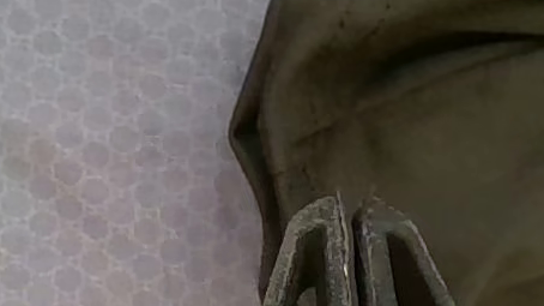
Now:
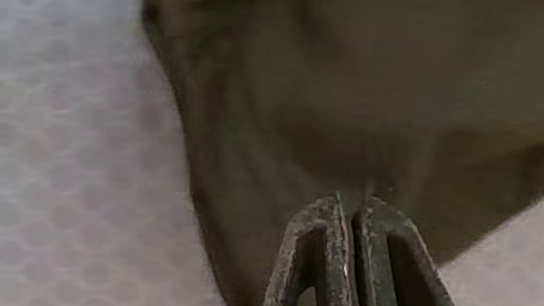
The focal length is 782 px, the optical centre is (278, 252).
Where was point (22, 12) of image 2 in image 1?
[121, 121]
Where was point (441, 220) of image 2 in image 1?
out of view
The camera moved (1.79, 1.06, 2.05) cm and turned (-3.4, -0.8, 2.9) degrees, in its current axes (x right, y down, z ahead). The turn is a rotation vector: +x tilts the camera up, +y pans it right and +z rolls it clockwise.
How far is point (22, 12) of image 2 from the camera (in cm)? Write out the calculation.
Same point in image 1: (121, 121)
Lens distortion: small
Corrected for the turn = (121, 121) rotated by (3.4, 0.8, -2.9) degrees = (123, 81)
Parallax in x = 123 − 22 = 101 px
Pixels from centre = 123 − 278 = -155 px
Depth = (focal length × move right − pixels from centre × move ahead) / parallax = (782 × 1.79 − (-155) × 2.05) / 101 = (1399.78 − (-317.75)) / 101 = 1717.53 / 101 = 17.0 cm
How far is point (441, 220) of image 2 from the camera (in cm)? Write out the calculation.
Same point in image 1: out of view, so can't triangulate
Depth ≈ 16.4 cm
